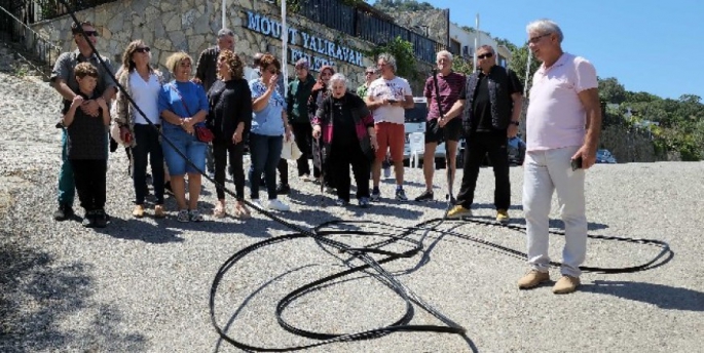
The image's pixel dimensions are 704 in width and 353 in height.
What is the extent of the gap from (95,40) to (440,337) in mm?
4460

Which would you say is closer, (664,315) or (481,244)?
(664,315)

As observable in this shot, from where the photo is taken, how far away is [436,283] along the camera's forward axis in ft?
16.9

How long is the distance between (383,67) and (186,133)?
9.35 ft

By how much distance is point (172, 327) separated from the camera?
169 inches

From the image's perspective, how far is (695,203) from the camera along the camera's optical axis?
8.28 metres

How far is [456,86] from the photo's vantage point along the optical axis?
806 cm

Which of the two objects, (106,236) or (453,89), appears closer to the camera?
(106,236)

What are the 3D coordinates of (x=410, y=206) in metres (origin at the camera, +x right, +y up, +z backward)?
(0.71, -0.37, -8.24)

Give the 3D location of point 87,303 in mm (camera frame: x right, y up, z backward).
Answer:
(-1791, -861, -4602)

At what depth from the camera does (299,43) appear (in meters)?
18.7

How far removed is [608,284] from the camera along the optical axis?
498 cm

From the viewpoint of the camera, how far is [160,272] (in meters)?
5.25

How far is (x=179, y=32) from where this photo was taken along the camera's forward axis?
1659 centimetres

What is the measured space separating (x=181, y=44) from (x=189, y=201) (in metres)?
10.6

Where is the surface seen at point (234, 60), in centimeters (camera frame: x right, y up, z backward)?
(-121, 120, -700)

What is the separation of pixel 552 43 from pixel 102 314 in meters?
3.55

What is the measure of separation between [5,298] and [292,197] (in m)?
4.33

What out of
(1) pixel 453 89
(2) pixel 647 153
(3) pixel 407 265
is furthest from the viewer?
(2) pixel 647 153

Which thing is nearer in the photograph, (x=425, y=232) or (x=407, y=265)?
(x=407, y=265)

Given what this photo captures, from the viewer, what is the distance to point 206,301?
4.73 m

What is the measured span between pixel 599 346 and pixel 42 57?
16.6 m

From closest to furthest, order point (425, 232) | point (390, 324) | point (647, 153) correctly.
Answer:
point (390, 324), point (425, 232), point (647, 153)
